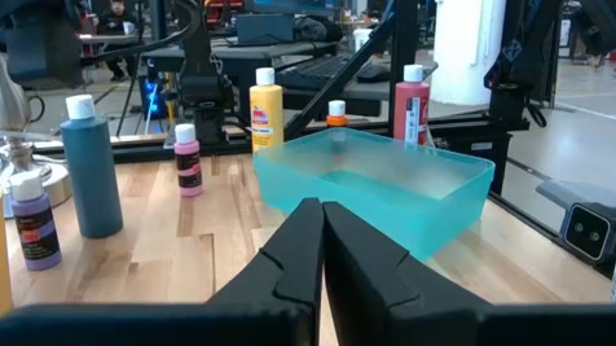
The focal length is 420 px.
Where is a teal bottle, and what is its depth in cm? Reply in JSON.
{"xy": [86, 131], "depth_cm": 45.7}
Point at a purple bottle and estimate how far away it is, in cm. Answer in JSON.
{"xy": [30, 200], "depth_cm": 41.9}
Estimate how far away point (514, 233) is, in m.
0.468
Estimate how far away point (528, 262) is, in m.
0.418
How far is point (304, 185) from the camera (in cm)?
48.1
